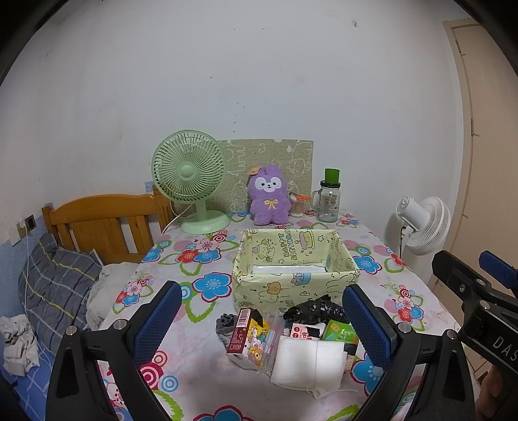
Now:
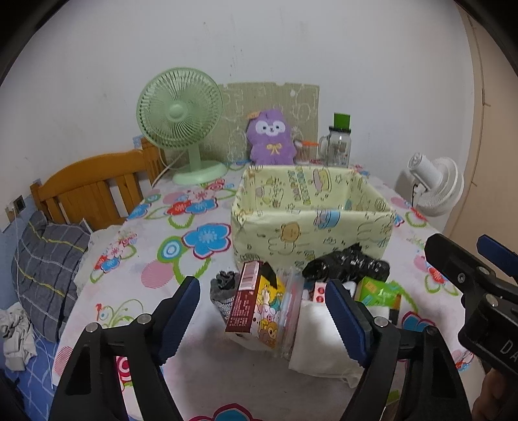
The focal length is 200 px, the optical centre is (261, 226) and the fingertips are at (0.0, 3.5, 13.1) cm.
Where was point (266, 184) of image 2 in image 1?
[261, 243]
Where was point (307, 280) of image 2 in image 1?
[286, 321]
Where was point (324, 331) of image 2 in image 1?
[296, 357]
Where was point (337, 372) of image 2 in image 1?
[303, 386]
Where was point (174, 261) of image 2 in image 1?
[186, 303]
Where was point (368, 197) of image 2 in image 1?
[342, 255]
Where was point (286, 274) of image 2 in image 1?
[272, 316]
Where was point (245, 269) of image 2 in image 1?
[241, 313]
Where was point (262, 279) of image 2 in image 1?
[252, 321]
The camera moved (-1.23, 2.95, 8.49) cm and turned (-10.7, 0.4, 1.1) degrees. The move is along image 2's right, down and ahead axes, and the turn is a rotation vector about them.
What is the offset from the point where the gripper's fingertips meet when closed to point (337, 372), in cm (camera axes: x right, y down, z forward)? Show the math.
Match in image 1: (303, 386)
Lens distortion: too large to triangulate
Estimated depth ≈ 13.0 cm
Right of the camera ≈ 6.6 cm
Down from the camera ≈ 12.8 cm
From the fingertips = (right, down, depth) - fingertips = (6.6, 12.8, 13.0) - (0.0, 3.5, 13.1) = (6.6, 9.3, -0.1) cm
Between the fingers? no
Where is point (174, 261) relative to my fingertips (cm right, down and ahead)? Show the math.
Match in image 1: (186, 303)
Lens distortion: too large to triangulate
Estimated depth ≈ 28.0 cm
Right of the camera ≈ -13.1 cm
Down from the camera ≈ 5.4 cm
From the fingertips = (right, down, depth) - fingertips = (-13.1, 5.4, 28.0) - (0.0, 3.5, 13.1) = (-13.1, 1.9, 14.9) cm
Between the fingers? no
